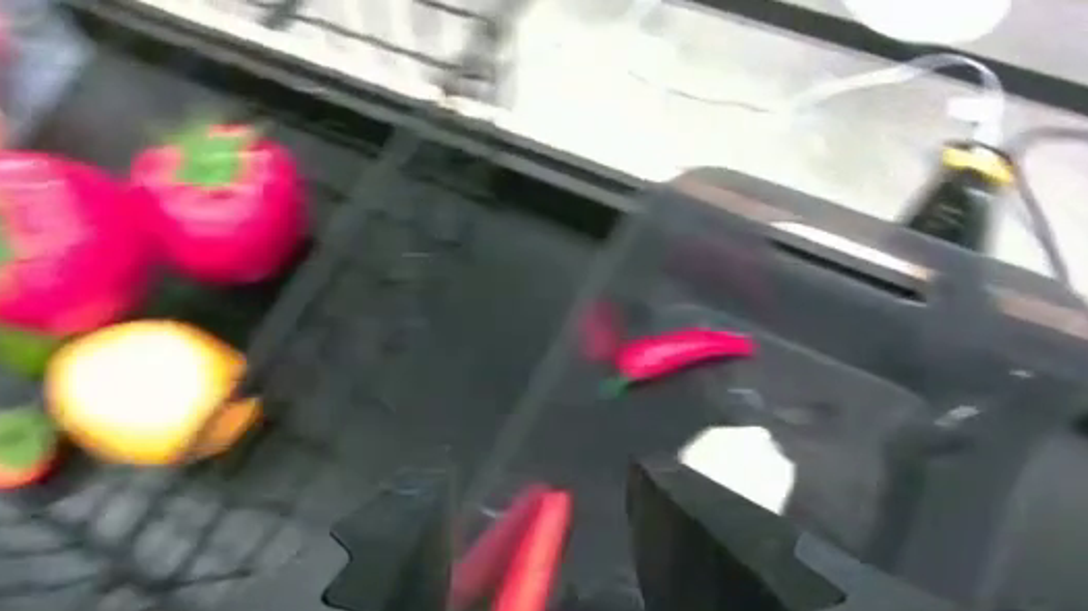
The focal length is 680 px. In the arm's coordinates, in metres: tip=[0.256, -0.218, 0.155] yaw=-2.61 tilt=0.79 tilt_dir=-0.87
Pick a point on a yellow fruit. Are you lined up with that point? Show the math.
Yellow fruit: pixel (144, 375)
Going straight down, the gripper lands at: (593, 591)
Gap right in the image ≈ -0.165 m
Gap up in the image ≈ 0.075 m
Image right, in the arm's axes = (cos(yaw), sin(yaw)) = (cos(-2.61), sin(-2.61)) = (-0.862, -0.507)
Image up, in the arm's axes = (-sin(yaw), cos(yaw)) = (0.507, -0.862)
Move = gap right × image right + gap up × image up = -0.165 × (-0.862, -0.507) + 0.075 × (0.507, -0.862) = (0.180, 0.019) m
Goal = tip + move = (0.256, -0.218) + (0.180, 0.019) = (0.436, -0.199) m
Length of the move = √(0.180² + 0.019²) = 0.181 m
Lined up (within 0.02 m)? 0.181 ≥ 0.02, so no
